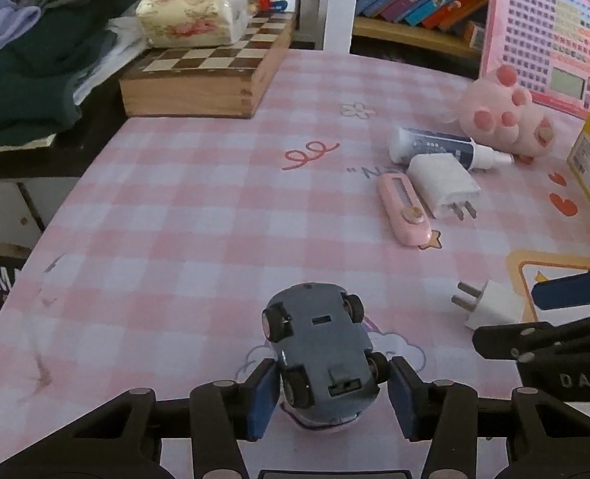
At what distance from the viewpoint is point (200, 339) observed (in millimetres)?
210

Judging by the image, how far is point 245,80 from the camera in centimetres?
34.6

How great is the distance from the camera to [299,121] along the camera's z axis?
14.76 inches

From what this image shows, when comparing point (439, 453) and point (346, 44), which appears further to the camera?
point (346, 44)

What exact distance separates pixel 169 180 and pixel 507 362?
0.283 metres

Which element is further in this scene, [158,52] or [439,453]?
[158,52]

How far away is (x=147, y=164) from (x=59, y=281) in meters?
0.132

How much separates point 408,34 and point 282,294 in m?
0.524

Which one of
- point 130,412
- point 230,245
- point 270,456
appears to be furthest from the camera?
point 230,245

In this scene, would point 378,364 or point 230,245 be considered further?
point 230,245

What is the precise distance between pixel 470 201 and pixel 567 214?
0.124 m

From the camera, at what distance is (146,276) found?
239mm

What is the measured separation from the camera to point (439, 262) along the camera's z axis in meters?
0.255

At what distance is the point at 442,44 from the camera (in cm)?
51.1

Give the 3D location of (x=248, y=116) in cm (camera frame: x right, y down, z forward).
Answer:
(-4.8, -12.2, 37.2)

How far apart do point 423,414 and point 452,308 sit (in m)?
0.150

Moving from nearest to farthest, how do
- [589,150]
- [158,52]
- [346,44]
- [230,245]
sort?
1. [230,245]
2. [589,150]
3. [158,52]
4. [346,44]

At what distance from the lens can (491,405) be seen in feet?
0.278

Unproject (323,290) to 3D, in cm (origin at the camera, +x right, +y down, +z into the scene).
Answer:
(1.2, 2.2, 16.4)

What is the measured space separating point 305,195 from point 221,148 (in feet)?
0.322

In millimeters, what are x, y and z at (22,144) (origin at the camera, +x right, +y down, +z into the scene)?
(-294, -108, 331)

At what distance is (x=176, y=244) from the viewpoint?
0.846ft

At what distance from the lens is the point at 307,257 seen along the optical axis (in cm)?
25.4
